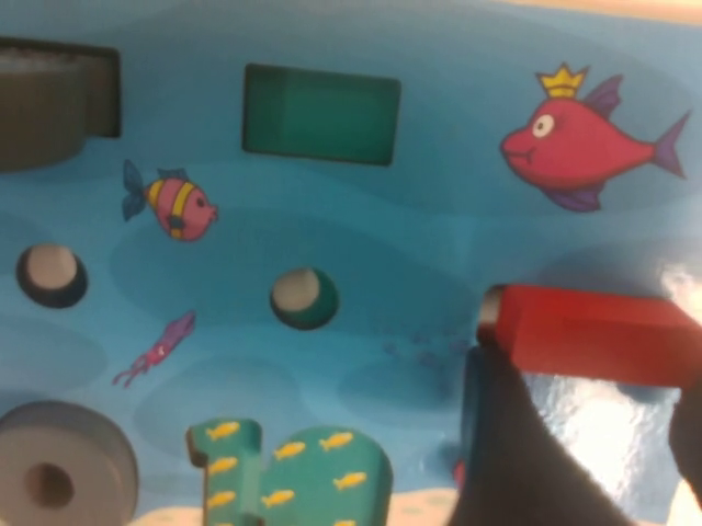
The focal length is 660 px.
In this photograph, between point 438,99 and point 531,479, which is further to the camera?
point 438,99

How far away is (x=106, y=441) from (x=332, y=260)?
2.28 inches

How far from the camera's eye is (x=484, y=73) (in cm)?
11.0

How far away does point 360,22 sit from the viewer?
0.356 feet

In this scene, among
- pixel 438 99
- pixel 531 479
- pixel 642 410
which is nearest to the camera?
pixel 531 479

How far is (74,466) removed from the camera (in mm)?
130

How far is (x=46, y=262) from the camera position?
0.405 ft

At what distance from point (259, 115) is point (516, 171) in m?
0.045

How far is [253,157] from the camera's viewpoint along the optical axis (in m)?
0.115

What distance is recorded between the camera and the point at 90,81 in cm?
11.0

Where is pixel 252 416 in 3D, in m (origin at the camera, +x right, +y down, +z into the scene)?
(-0.018, 0.030, 0.134)

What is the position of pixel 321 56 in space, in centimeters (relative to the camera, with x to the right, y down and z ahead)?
(-0.3, -3.5, 11.0)

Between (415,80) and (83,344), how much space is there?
0.261 ft

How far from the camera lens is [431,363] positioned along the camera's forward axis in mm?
130

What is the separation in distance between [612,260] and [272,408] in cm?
7.1

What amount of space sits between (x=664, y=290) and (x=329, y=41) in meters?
0.076

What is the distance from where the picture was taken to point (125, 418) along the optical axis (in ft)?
0.442

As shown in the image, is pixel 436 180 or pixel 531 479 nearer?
pixel 531 479

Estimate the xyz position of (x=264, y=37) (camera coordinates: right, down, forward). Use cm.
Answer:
(-1.3, -3.8, 10.9)

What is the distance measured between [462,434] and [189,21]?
8.6 cm

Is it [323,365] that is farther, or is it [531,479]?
[323,365]

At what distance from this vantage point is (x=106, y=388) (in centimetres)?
13.3

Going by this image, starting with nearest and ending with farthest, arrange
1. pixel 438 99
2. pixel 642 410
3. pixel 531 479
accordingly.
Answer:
pixel 531 479 < pixel 438 99 < pixel 642 410
